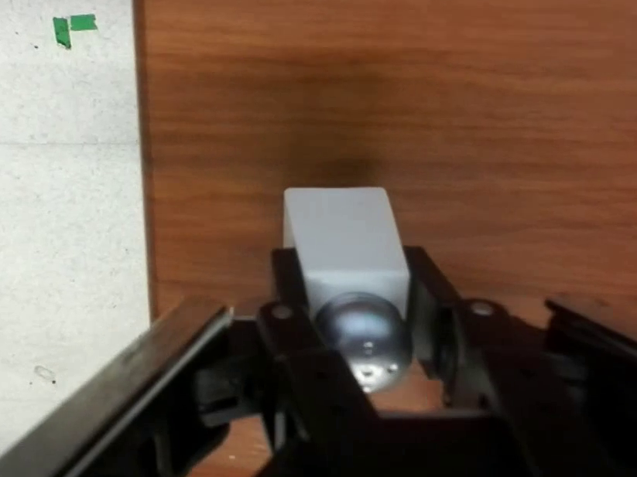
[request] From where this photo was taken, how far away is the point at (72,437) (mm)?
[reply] 86 millimeters.
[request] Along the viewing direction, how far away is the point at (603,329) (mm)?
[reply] 122 millimeters.
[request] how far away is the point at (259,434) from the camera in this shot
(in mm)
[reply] 269 millimeters.
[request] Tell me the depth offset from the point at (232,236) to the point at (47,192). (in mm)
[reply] 810 millimeters.
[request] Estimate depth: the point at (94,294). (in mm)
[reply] 1136 millimeters.
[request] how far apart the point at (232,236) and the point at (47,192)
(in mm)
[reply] 946 millimeters.
